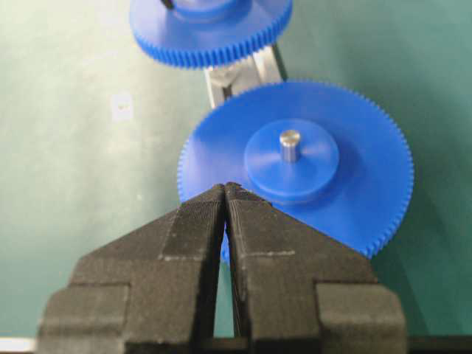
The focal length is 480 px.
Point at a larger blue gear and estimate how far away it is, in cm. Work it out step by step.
Location: (348, 188)
Edges: (198, 125), (411, 189)
Span in the image = √((411 − 198)² + (189 − 125)²) = 222 px
Actual span ≈ 14.6 cm
Distance from the camera = focal length × actual span ÷ span in the image = 480 × 14.6 ÷ 222 = 31.6 cm
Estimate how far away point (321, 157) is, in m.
0.296
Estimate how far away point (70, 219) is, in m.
0.370
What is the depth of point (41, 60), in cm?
47.5
